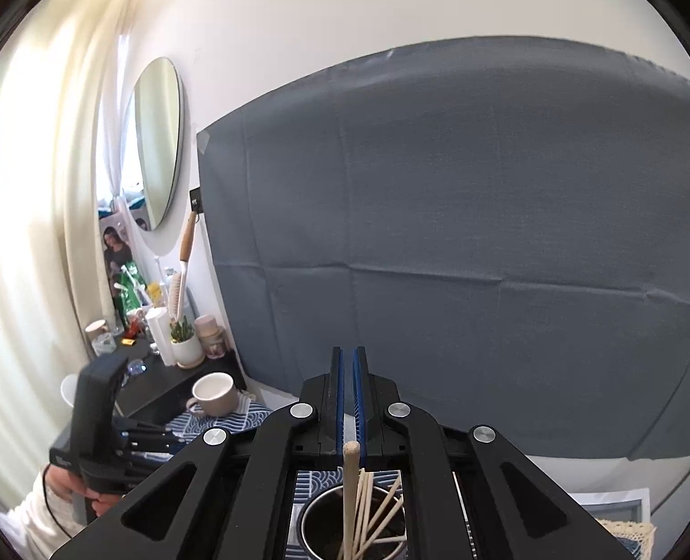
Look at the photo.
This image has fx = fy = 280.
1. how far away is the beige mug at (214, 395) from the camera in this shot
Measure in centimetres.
51.3 centimetres, roughly.
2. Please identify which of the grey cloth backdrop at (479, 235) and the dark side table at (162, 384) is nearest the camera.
The grey cloth backdrop.
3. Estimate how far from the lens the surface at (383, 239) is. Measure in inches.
Looks like 14.1 inches.
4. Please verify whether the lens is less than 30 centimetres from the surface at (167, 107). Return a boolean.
False
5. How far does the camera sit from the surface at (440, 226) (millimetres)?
Around 312 millimetres.
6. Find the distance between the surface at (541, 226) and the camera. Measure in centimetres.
Close to 24.7 centimetres.
